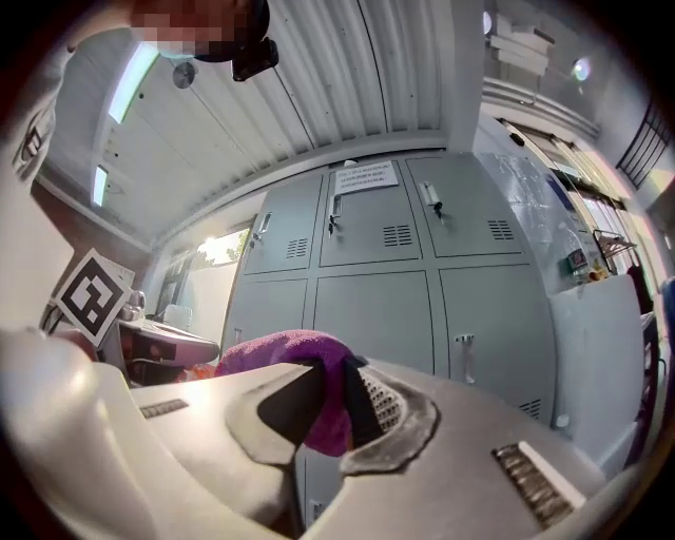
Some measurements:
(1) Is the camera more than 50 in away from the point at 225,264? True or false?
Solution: true
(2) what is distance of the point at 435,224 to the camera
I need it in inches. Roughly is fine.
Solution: ~14 in
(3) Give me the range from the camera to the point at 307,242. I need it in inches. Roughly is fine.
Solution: ~18 in
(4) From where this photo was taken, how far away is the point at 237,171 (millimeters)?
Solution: ~1495 mm
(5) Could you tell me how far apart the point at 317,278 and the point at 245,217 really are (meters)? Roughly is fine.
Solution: ~1.98 m
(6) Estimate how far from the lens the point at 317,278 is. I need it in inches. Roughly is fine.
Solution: ~16 in
